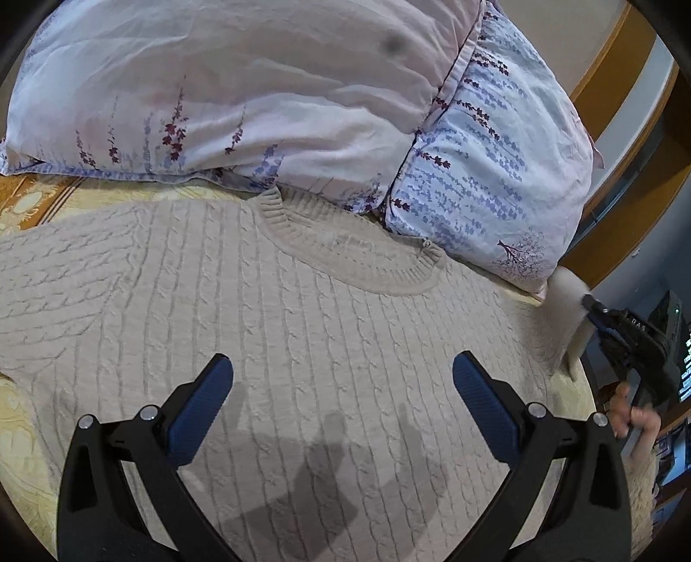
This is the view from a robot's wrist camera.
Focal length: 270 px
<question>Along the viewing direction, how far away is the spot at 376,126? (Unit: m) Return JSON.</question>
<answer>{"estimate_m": 0.226}</answer>
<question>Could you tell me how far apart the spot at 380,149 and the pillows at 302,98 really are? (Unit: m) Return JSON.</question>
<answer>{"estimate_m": 0.091}</answer>
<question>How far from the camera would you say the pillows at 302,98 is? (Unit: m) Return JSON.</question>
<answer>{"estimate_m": 0.186}</answer>
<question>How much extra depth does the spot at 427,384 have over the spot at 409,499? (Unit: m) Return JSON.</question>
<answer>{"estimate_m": 0.067}</answer>
